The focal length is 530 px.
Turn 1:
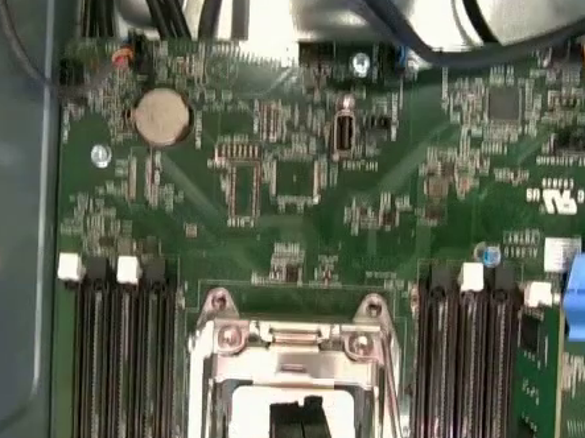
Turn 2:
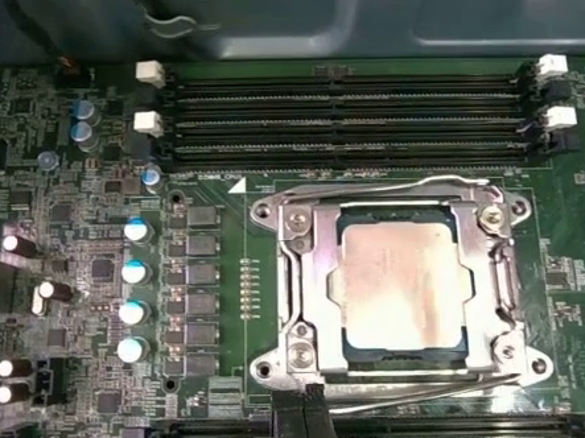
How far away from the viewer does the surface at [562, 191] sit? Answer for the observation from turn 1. It's roughly 19.0 centimetres from the lens.
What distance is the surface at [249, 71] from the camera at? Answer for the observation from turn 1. About 19.1 centimetres from the camera.
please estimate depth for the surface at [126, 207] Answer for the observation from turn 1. The depth is 19.2 centimetres.
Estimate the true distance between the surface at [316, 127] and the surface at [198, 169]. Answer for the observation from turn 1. ~4.6 centimetres
